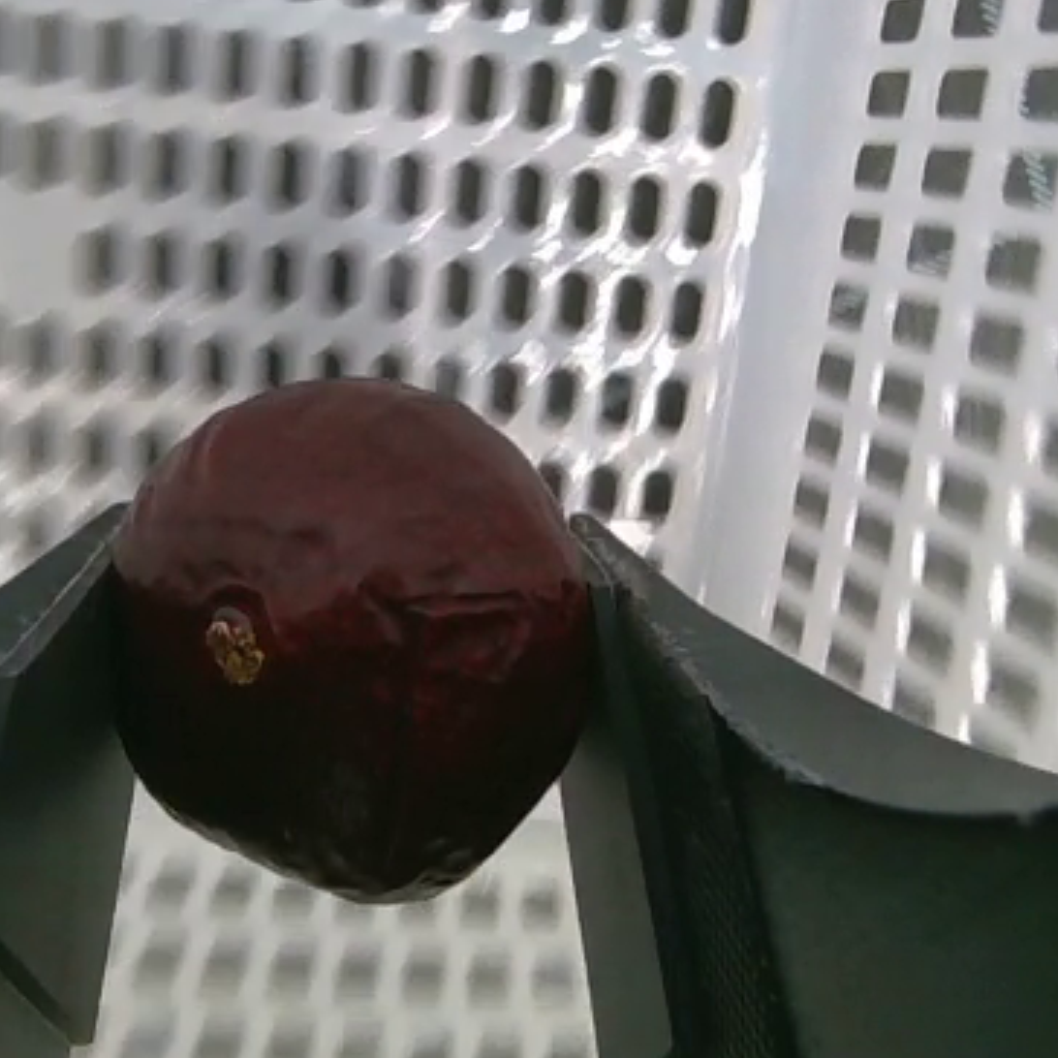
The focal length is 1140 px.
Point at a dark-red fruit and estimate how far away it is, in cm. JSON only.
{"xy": [356, 617], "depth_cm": 10.3}
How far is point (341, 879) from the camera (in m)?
0.111
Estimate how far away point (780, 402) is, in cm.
17.5
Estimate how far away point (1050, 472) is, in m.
0.135
